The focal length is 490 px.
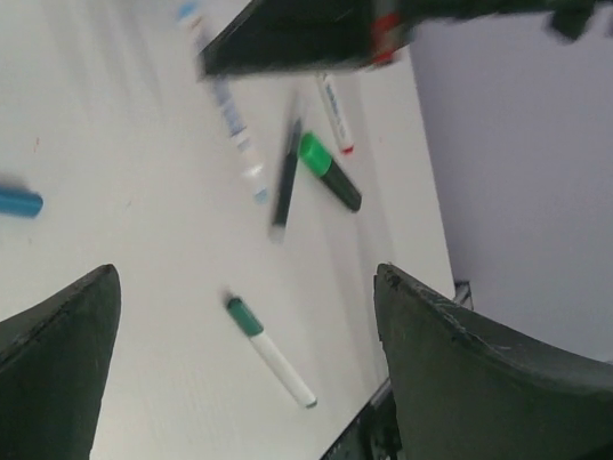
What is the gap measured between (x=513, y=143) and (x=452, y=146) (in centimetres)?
8.3

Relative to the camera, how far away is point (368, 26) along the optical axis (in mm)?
228

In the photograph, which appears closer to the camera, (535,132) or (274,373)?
(274,373)

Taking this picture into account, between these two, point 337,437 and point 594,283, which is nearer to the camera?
point 337,437

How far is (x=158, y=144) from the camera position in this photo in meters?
0.29

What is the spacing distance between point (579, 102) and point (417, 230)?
0.914 ft

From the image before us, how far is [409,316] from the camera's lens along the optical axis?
0.12m

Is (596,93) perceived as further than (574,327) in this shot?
No

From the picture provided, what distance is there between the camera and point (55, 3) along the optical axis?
0.24 meters

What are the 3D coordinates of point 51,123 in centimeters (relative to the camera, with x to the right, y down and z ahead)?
(-13.0, -5.4, 23.5)

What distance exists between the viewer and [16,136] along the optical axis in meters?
0.22

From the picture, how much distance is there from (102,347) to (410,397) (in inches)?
3.11

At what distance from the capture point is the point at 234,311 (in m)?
0.33

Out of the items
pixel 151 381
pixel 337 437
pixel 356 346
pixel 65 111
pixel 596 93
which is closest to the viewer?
pixel 65 111

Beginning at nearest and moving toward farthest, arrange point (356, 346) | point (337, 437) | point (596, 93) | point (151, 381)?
point (151, 381) < point (337, 437) < point (356, 346) < point (596, 93)

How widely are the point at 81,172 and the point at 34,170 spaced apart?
0.086 ft

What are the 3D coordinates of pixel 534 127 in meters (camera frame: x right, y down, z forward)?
(0.315, -0.144, 0.716)

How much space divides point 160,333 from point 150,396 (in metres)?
0.04

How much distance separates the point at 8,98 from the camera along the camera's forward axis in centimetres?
21.7

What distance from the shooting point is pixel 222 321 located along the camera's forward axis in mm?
327

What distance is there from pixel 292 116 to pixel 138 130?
0.574 ft

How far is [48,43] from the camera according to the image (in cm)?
23.8

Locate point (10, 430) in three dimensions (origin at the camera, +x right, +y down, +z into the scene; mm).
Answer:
(-49, 34, 77)
